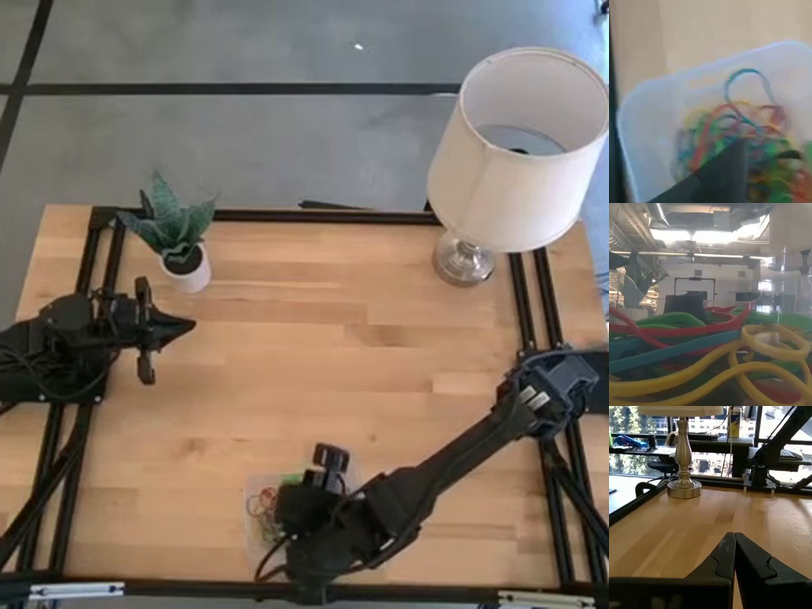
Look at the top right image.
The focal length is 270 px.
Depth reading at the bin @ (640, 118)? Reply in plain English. I'd estimate 10.0 inches.
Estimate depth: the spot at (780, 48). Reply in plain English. About 10.2 inches from the camera.
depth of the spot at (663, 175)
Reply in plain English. Its depth is about 9.3 inches.
